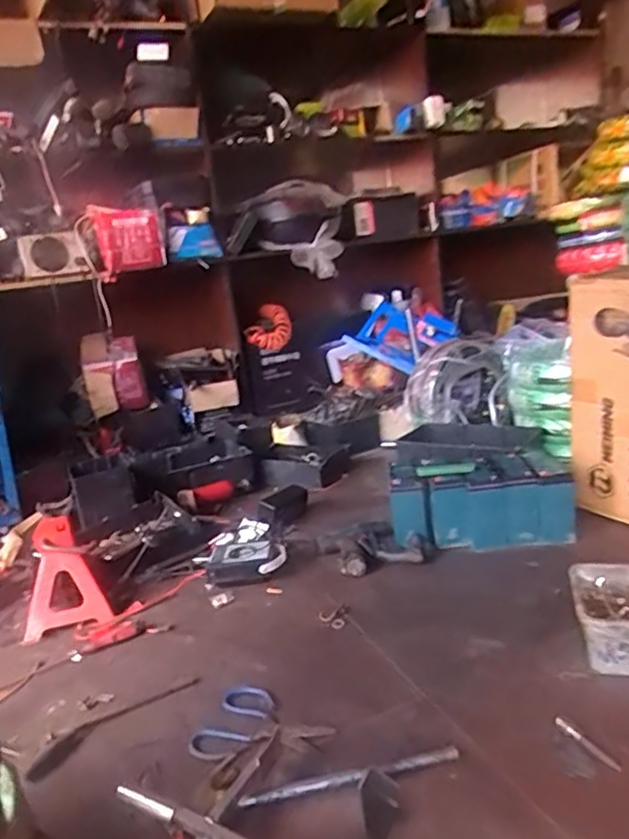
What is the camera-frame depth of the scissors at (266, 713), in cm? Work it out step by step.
Edges: (189, 752), (334, 729)
Physical size parallel to the image plane: about 23.0 cm
Size in pixels = sqrt((334 - 189)^2 + (752 - 729)^2) = 147 px
Focal length: about 620 px
Distance = focal length * physical size / size in pixels = 620 * 23.0 / 147 = 97.0 cm
